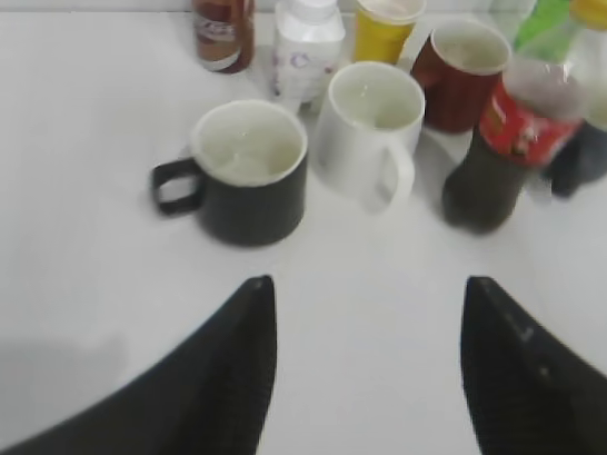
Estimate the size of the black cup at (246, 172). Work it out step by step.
Actual size ≈ 10.9 cm
Endpoints: (154, 169), (306, 175)
Size in the image = √((306 − 154)² + (175 − 169)²) = 152 px
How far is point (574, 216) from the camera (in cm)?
51.4
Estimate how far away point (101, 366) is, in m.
0.36
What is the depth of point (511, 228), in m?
0.49
